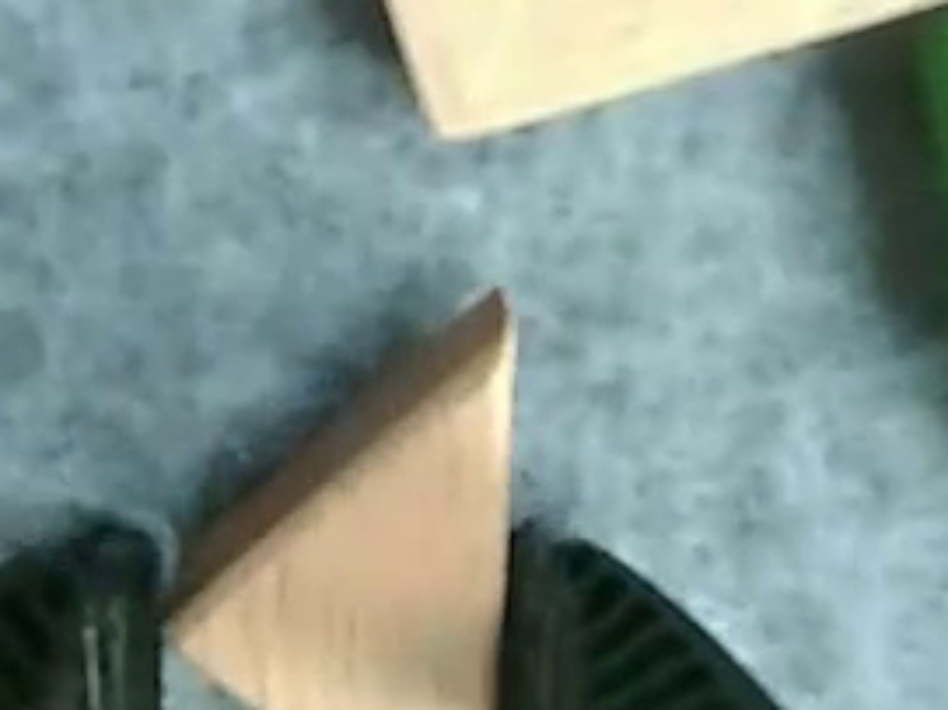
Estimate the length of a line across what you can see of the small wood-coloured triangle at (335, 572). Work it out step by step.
Real span: about 2.3 cm
Endpoints: (181, 565), (506, 581)
Span in the image = sqrt((506 - 181)^2 + (581 - 565)^2) = 325 px
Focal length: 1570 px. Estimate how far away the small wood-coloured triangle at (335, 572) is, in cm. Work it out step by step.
Depth = focal length * real span / span in the image = 1570 * 2.3 / 325 = 11.1 cm
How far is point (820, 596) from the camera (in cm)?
11.0
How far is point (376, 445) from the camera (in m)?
0.10
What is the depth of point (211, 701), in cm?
11.9
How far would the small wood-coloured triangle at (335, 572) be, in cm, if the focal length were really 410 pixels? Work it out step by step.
Depth = focal length * real span / span in the image = 410 * 2.3 / 325 = 2.9 cm
